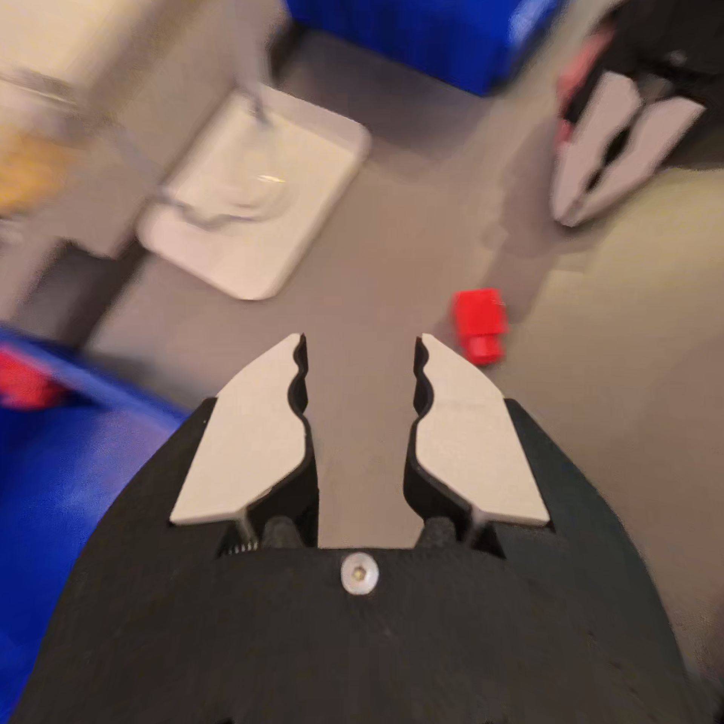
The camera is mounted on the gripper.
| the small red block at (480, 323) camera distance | 23.7 centimetres. |
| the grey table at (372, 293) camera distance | 28.7 centimetres. |
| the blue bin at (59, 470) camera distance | 29.0 centimetres. |
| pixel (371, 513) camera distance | 25.0 centimetres. |
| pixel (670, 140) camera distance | 21.2 centimetres. |
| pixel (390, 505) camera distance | 25.0 centimetres. |
